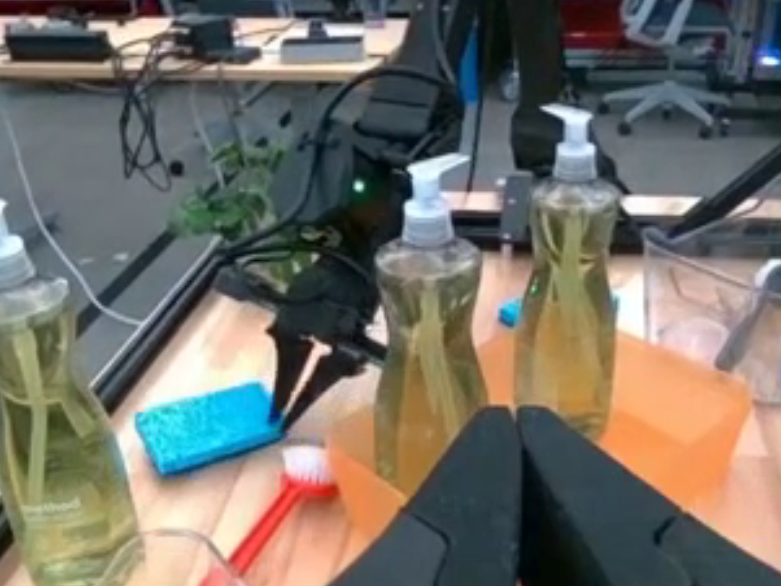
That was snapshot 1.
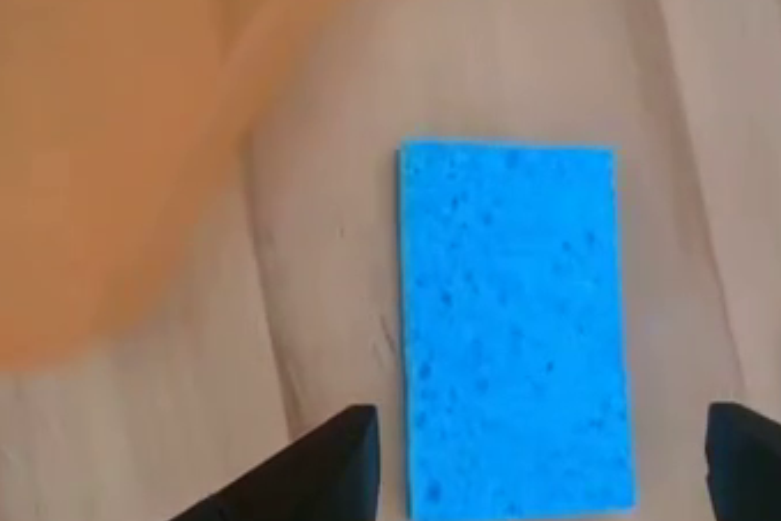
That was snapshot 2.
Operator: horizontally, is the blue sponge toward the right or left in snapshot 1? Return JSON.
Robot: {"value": "left"}
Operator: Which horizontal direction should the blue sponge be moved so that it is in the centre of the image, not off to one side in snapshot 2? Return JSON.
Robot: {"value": "left"}
